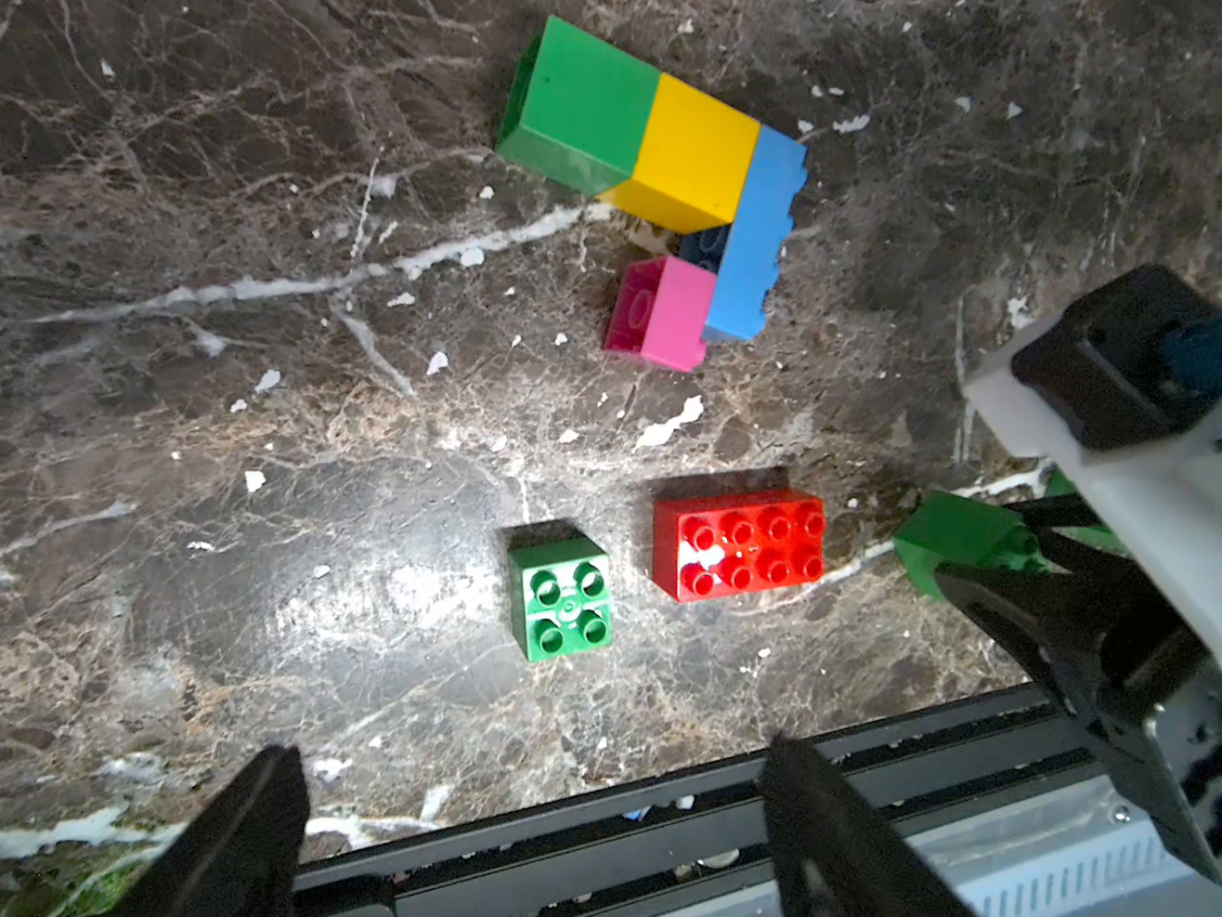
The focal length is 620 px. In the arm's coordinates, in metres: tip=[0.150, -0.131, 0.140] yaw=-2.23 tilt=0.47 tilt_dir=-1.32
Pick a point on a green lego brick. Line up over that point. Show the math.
Green lego brick: pixel (580, 96)
Spot straight below the gripper: (413, 527)
Gap right in the image: about 0.048 m
Gap up in the image: about 0.129 m
Image right, in the arm's axes = (cos(yaw), sin(yaw)) = (cos(-2.23), sin(-2.23)) = (-0.612, -0.790)
Image up, in the arm's axes = (-sin(yaw), cos(yaw)) = (0.790, -0.612)
Move = gap right * image right + gap up * image up = 0.048 * (-0.612, -0.790) + 0.129 * (0.790, -0.612) = (0.073, -0.117) m
New position = tip + move = (0.150, -0.131) + (0.073, -0.117) = (0.223, -0.248) m
Distance to move = sqrt(0.073^2 + (-0.117)^2) = 0.138 m
Already lined up (within 0.02 m)? 0.138 >= 0.02, so no
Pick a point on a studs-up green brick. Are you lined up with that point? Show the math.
Studs-up green brick: pixel (555, 572)
Spot straight below the gripper: (413, 527)
Gap right in the image: about 0.046 m
Gap up in the image: about -0.014 m
Image right, in the arm's axes = (cos(yaw), sin(yaw)) = (cos(-2.23), sin(-2.23)) = (-0.612, -0.790)
Image up, in the arm's axes = (-sin(yaw), cos(yaw)) = (0.790, -0.612)
Move = gap right * image right + gap up * image up = 0.046 * (-0.612, -0.790) + (-0.014) * (0.790, -0.612) = (-0.039, -0.028) m
New position = tip + move = (0.150, -0.131) + (-0.039, -0.028) = (0.111, -0.159) m
Distance to move = sqrt((-0.039)^2 + (-0.028)^2) = 0.048 m
Lined up (within 0.02 m)? 0.048 >= 0.02, so no
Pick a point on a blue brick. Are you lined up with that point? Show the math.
Blue brick: pixel (778, 162)
Spot straight below the gripper: (413, 527)
Gap right in the image: about 0.118 m
Gap up in the image: about 0.115 m
Image right, in the arm's axes = (cos(yaw), sin(yaw)) = (cos(-2.23), sin(-2.23)) = (-0.612, -0.790)
Image up, in the arm's axes = (-sin(yaw), cos(yaw)) = (0.790, -0.612)
Move = gap right * image right + gap up * image up = 0.118 * (-0.612, -0.790) + 0.115 * (0.790, -0.612) = (0.019, -0.164) m
New position = tip + move = (0.150, -0.131) + (0.019, -0.164) = (0.169, -0.295) m
Distance to move = sqrt(0.019^2 + (-0.164)^2) = 0.165 m
Lined up (within 0.02 m)? 0.165 >= 0.02, so no
